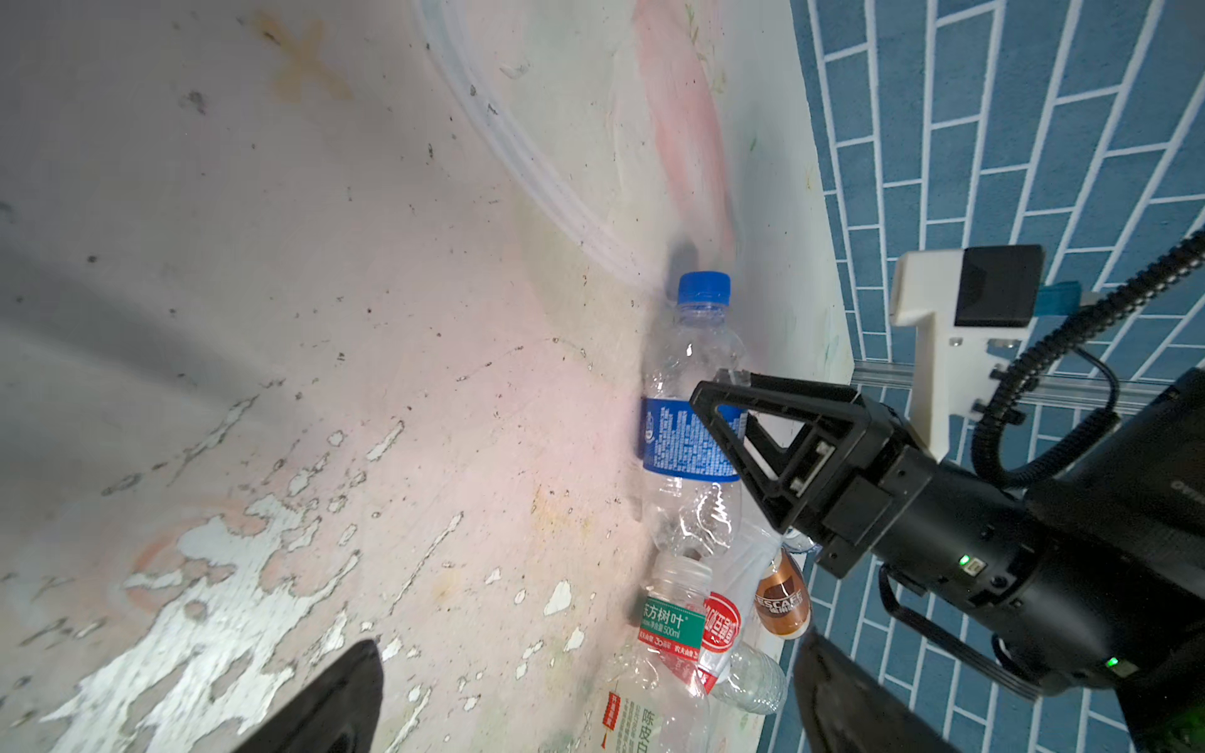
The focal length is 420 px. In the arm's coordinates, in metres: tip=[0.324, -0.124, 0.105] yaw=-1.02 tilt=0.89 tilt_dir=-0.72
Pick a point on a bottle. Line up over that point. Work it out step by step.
Bottle: at (692, 482)
Where the gripper would land: (381, 520)
Offset right in the picture ≈ 0.170 m
Offset up in the picture ≈ -0.029 m, ignoring height (the point only appears above the landing spot because of the viewpoint)
Picture right, in the arm's axes = (cos(yaw), sin(yaw)) = (cos(-1.02), sin(-1.02)) = (0.523, -0.852)
Picture up, in the arm's axes = (-sin(yaw), cos(yaw)) = (0.852, 0.523)
Move = offset right · picture right + offset up · picture up = 0.170 · (0.523, -0.852) + (-0.029) · (0.852, 0.523) = (0.064, -0.160) m
New position = tip + move = (0.324, -0.124) + (0.064, -0.160) = (0.388, -0.284) m
Distance to move = √(0.064² + (-0.160)²) = 0.172 m
Lined up before moving (within 0.02 m)? 0.172 ≥ 0.02, so no
